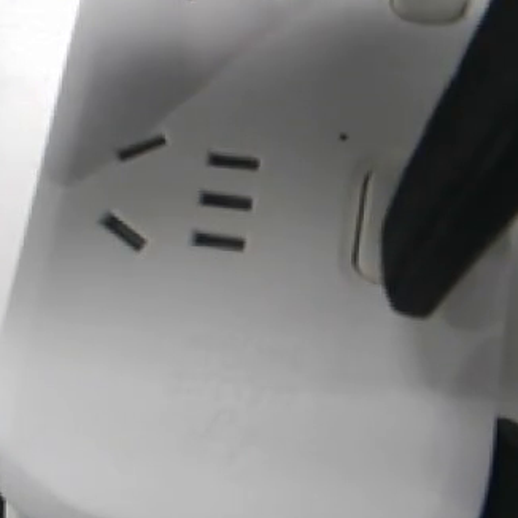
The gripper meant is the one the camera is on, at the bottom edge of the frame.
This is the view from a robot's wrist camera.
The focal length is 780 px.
In this image, is the power strip less than 0.015 m from the tips of the fingers?
A: Yes B: No
B: No

